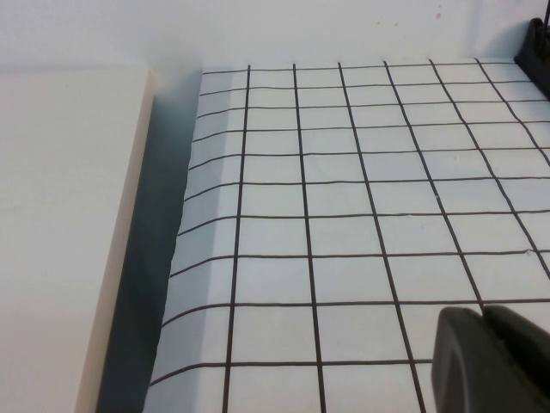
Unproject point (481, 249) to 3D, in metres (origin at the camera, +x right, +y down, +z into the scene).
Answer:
(0.165, 0.031, 0.426)

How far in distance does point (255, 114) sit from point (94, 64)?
0.21 meters

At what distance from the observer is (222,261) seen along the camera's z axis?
398mm

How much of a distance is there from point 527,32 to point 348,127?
29.7 centimetres

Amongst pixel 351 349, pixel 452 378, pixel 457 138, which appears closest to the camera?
pixel 452 378

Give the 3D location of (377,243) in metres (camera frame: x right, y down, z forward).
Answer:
(0.082, 0.026, 0.425)

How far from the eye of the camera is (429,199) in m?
0.47

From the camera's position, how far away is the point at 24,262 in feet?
1.25

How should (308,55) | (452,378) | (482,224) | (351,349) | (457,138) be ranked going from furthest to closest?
(308,55) > (457,138) > (482,224) > (351,349) > (452,378)

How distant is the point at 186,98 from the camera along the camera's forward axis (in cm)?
65.7

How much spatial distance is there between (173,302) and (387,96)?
0.36m

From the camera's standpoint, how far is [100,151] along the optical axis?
485 millimetres

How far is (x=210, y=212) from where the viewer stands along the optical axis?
44.3 cm

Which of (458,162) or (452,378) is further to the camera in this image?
(458,162)

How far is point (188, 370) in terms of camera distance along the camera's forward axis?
0.33 m

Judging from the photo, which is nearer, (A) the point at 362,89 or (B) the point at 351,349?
(B) the point at 351,349

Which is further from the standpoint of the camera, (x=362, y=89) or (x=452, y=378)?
(x=362, y=89)

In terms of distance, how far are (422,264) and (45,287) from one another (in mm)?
279

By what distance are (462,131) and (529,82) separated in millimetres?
161

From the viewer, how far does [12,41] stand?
58.0 centimetres

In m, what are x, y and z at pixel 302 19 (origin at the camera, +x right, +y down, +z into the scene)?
(0.030, -0.224, 0.612)

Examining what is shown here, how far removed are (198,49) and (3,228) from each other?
316mm

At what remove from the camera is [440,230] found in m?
0.44
